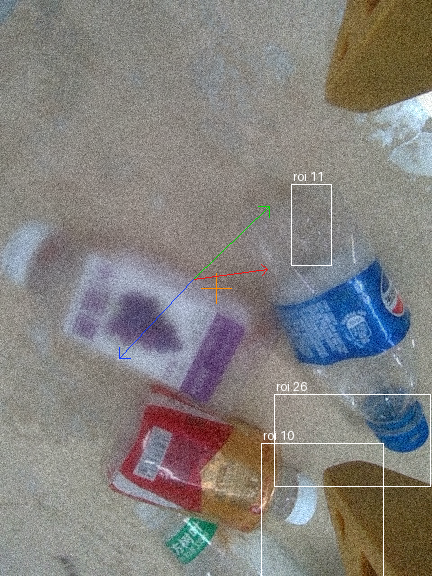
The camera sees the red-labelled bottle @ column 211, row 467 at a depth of 19.3 centimeters.
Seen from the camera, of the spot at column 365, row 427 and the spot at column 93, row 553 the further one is the spot at column 93, row 553.
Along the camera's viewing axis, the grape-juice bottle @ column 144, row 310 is 19.3 centimeters out.
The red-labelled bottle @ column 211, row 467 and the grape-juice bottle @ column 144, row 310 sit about 9.3 centimeters from each other.
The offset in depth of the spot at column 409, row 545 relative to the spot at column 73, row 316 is -13.0 centimeters.
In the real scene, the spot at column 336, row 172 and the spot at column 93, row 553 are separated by 34.9 centimeters, point to point.
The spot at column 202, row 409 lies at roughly 20.4 centimeters from the camera.
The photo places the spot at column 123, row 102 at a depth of 20.7 centimeters.
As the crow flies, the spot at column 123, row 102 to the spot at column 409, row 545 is 23.1 centimeters.
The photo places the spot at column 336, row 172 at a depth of 19.8 centimeters.
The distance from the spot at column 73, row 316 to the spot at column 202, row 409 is 9.0 centimeters.
